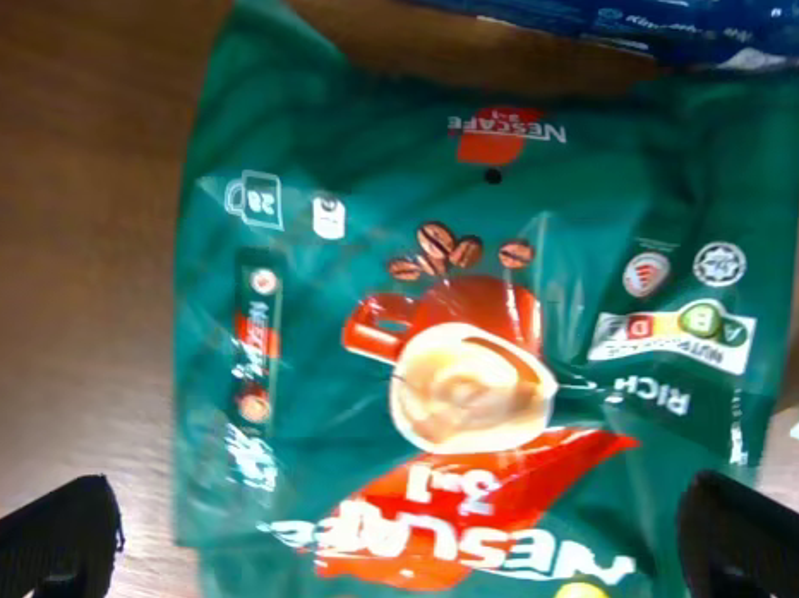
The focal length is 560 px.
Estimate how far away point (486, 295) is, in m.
0.175
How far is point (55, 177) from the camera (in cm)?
24.2
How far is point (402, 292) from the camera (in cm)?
17.8
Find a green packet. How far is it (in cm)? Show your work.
Pixel: (484, 266)
Edge pixels: (177, 300), (785, 354)
Apparent span = sqrt((785 - 177)**2 + (354 - 300)**2) = 610 px
True span ~ 20.1 cm
Depth = focal length * true span / apparent span = 560 * 20.1 / 610 = 18.5 cm
